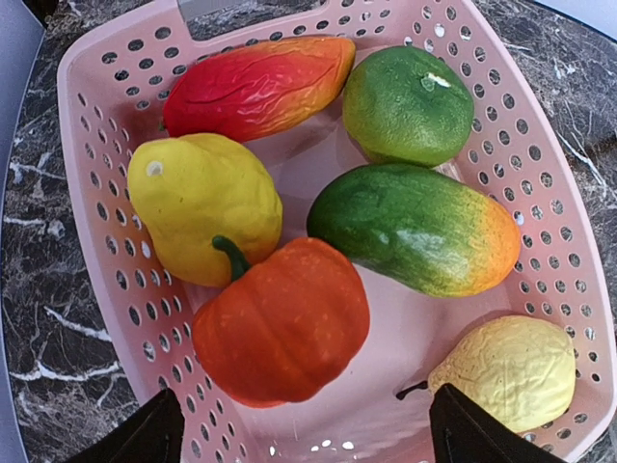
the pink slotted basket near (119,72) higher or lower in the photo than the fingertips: Higher
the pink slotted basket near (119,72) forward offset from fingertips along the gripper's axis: 10 centimeters
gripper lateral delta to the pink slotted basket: Left 10 centimeters
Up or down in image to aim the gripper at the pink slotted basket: Up
